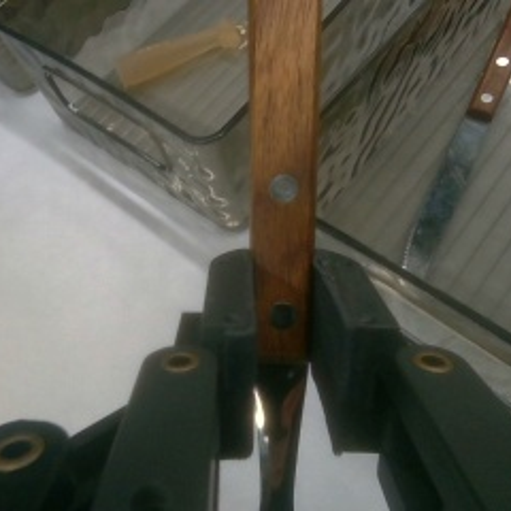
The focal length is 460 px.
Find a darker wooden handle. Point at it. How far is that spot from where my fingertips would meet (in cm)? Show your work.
Where the fingertips would meet: pixel (276, 282), depth ≈ 11.2 cm
Darker wooden handle: pixel (294, 103), depth ≈ 8.0 cm
Forward = object depth - fingertip depth = 8.0 - 11.2 = -3.2 cm
Right of the fingertips ≈ 0.1 cm
Down from the fingertips ≈ -3.3 cm
Straight-line distance = √(forward² + right² + down²) = √((-3.2)² + 0.1² + (-3.3)²) = 4.6 cm
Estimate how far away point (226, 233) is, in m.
0.24
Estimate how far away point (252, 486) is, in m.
0.19
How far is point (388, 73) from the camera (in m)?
0.20
